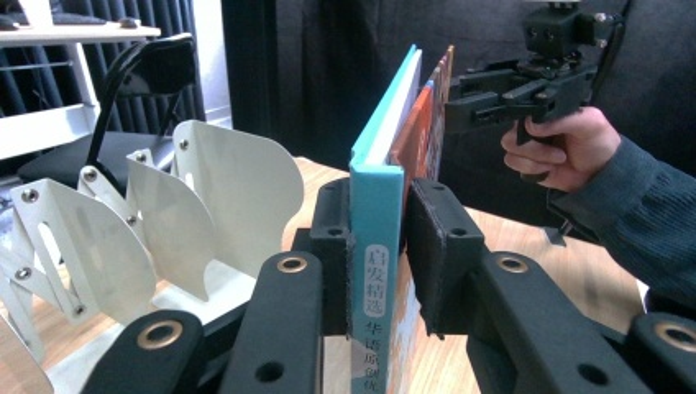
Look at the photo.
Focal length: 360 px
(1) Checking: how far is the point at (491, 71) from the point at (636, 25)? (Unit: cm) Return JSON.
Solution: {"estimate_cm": 92.0}
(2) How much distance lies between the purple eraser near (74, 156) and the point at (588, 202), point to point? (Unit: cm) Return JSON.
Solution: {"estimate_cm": null}
